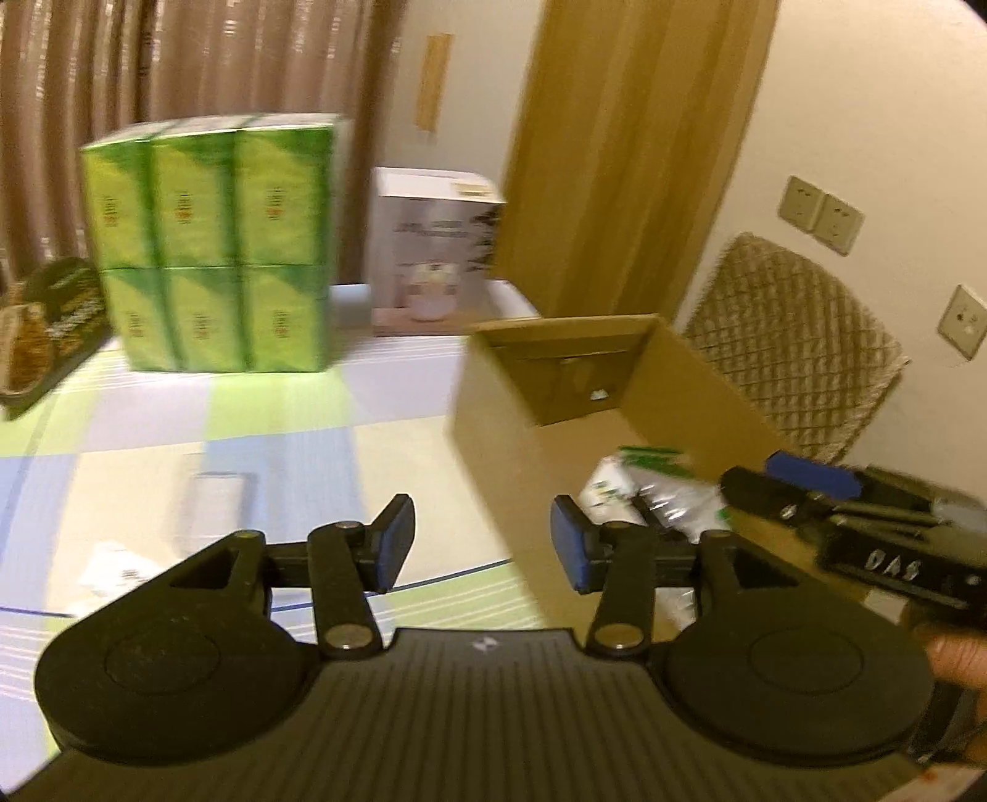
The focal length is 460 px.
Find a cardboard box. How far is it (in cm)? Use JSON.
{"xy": [433, 221], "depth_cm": 46.9}
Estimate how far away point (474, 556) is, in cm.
34.8
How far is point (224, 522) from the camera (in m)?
0.317
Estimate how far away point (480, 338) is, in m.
0.351
